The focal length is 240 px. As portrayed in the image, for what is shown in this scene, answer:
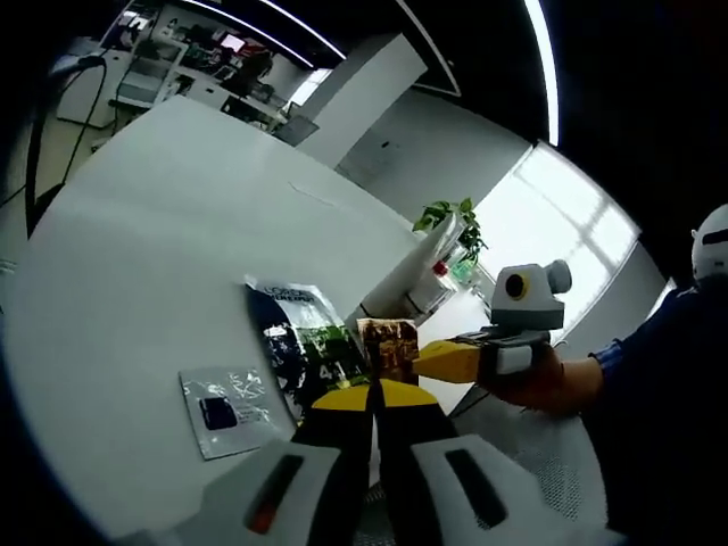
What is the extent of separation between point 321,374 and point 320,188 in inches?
26.16

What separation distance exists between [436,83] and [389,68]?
1110 mm

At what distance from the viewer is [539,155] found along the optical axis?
2198 millimetres

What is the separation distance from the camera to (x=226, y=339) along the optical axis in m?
0.165

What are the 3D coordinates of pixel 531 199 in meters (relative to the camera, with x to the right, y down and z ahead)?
(1.935, -0.874, 2.259)

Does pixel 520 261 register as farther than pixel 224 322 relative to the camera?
Yes

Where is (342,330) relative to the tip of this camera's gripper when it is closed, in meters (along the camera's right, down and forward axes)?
(-0.027, 0.017, 0.153)

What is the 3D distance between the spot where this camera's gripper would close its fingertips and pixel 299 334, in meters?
0.119

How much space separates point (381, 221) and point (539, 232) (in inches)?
87.15

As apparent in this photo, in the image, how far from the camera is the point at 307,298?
10.85 inches

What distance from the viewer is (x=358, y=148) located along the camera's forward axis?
3.632 meters

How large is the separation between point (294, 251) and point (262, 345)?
7.06 inches

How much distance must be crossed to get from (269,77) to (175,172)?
5322 millimetres

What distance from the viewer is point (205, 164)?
329mm

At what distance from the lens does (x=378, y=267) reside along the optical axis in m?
0.540

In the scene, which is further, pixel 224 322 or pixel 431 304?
pixel 431 304

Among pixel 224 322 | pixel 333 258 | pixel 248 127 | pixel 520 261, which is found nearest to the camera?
pixel 224 322

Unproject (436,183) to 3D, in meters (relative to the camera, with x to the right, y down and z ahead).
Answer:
(0.893, -1.177, 2.906)

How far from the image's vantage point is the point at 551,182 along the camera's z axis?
211.8cm

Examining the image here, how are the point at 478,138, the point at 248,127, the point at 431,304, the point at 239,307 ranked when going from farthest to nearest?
the point at 478,138 > the point at 248,127 > the point at 431,304 > the point at 239,307

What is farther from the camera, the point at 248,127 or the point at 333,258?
the point at 248,127

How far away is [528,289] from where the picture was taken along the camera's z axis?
20.7 centimetres

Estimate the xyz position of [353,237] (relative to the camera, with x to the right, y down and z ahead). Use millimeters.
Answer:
(-37, -89, 584)

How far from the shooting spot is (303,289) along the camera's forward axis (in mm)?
285

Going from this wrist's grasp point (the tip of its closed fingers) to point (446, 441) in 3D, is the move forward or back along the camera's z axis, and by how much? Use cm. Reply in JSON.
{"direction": "back", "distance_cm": 7.0}

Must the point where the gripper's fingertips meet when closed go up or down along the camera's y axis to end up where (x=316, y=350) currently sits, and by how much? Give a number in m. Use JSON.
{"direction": "down", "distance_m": 0.026}

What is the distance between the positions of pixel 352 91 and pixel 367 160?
1270 millimetres
